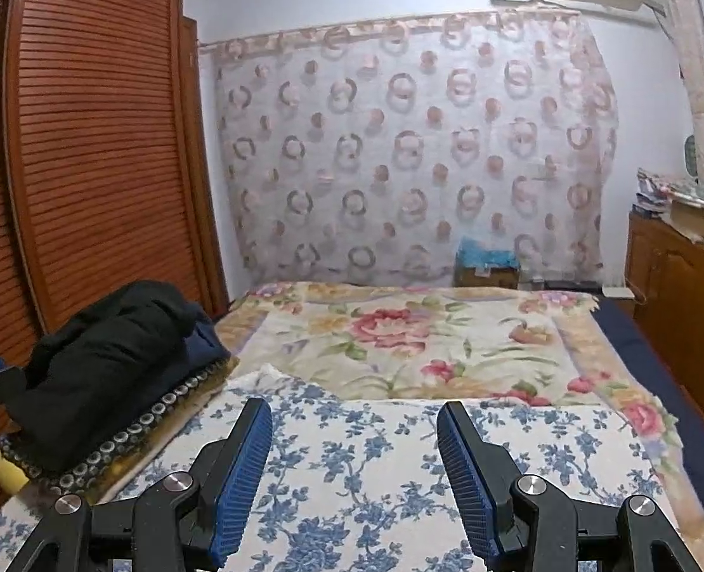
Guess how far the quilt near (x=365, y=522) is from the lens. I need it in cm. 28.5
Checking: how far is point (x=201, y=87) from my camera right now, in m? 2.031
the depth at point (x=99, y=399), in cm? 31.4
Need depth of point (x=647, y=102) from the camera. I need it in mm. 1533
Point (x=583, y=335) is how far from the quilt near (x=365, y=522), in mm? 1060
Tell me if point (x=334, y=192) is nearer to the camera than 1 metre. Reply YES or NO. NO
